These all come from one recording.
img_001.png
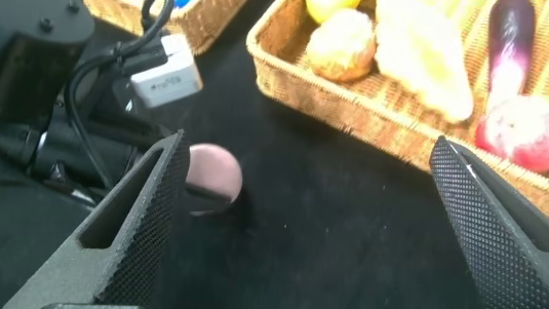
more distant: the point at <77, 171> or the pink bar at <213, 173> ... The pink bar at <213, 173>.
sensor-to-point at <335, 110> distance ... 34 cm.
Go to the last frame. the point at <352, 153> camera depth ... 35 cm.
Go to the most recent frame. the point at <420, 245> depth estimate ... 31 cm.
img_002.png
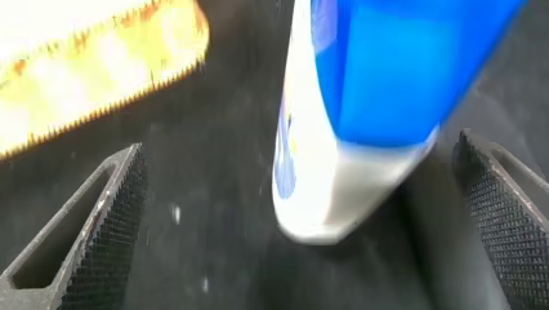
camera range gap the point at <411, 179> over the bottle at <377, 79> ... 15 cm.
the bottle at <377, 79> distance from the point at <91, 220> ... 7 cm.
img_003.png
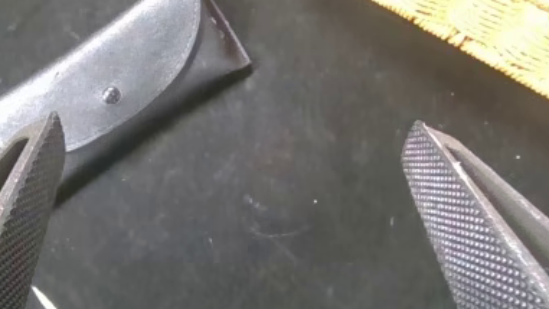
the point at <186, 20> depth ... 26 cm.
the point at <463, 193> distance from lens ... 11 cm.
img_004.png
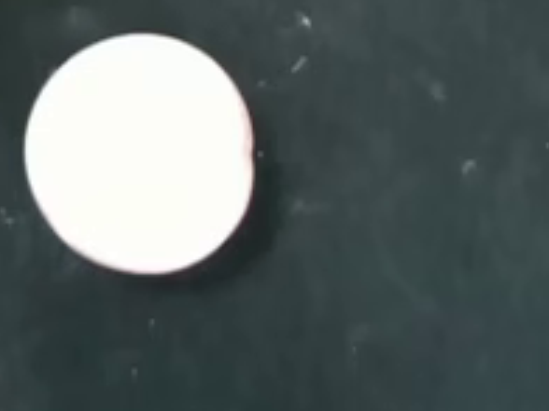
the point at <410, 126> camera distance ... 30 cm.
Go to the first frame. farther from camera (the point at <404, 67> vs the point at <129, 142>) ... The point at <404, 67>.
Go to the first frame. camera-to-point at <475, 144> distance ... 31 cm.
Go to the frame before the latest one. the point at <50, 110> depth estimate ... 25 cm.
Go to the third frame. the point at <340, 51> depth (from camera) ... 29 cm.
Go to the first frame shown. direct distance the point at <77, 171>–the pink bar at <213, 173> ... 10 cm.
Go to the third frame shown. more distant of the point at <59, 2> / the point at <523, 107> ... The point at <59, 2>.
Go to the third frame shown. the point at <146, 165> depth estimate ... 27 cm.
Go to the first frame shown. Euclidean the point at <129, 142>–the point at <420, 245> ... 27 cm.
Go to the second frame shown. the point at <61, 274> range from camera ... 8 cm.
